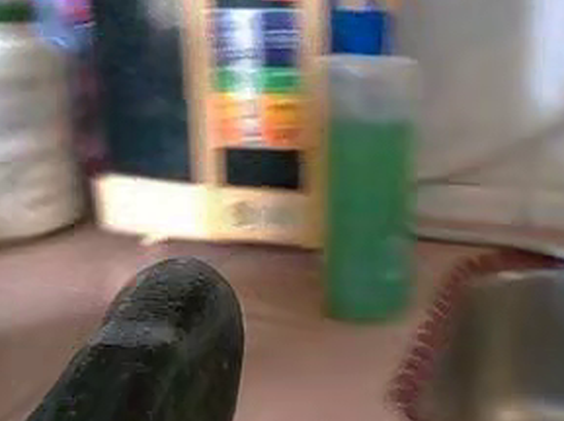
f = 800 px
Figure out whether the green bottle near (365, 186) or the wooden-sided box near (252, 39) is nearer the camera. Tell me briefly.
The green bottle is nearer.
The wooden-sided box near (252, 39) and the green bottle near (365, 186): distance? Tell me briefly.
About 15.2 centimeters.
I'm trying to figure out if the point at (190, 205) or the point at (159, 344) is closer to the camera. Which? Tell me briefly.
the point at (159, 344)
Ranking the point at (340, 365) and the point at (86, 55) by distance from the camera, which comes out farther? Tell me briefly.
The point at (86, 55) is further.
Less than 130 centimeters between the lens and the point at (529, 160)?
Yes
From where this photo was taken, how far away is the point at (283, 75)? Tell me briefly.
Somewhere near 56.8 centimeters.
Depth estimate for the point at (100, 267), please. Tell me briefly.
Roughly 63.1 centimeters.
